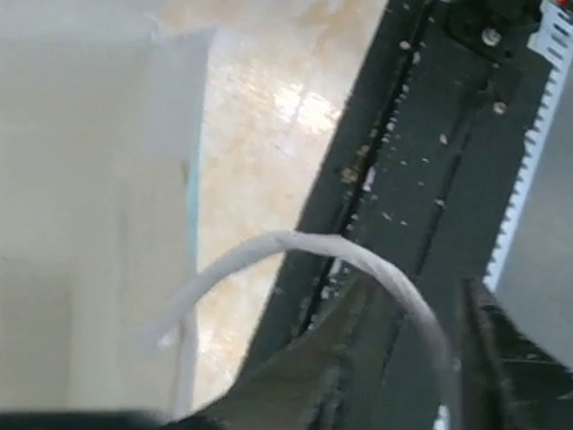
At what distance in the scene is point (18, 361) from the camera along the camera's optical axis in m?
0.409

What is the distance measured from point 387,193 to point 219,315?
0.138 m

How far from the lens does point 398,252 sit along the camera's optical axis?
1.589 feet

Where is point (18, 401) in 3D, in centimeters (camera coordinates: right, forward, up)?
(-14.0, 40.8, -10.0)

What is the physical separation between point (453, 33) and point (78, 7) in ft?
0.809

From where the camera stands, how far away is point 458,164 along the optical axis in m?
0.498

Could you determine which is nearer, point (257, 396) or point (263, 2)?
point (257, 396)

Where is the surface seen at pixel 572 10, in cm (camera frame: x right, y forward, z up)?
(23.2, 53.8, 16.8)

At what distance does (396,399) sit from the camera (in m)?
0.479

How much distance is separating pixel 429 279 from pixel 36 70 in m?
0.277

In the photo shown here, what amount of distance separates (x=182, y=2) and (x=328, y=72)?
3.97 inches

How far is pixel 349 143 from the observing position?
0.479 metres

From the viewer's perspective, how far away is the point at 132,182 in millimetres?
432

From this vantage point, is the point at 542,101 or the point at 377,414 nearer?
the point at 377,414

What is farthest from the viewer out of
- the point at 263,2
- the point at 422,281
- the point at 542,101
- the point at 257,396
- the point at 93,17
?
the point at 542,101

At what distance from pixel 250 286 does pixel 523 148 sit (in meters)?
0.232

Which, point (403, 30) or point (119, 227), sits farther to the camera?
point (403, 30)

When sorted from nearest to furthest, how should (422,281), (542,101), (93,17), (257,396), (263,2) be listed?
1. (257,396)
2. (93,17)
3. (263,2)
4. (422,281)
5. (542,101)

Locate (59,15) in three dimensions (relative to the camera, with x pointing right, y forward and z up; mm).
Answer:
(-123, 416, 111)

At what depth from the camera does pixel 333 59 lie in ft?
1.546

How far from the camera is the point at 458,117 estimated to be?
501 millimetres

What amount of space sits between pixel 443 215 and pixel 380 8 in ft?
0.498

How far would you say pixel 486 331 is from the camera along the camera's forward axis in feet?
0.383
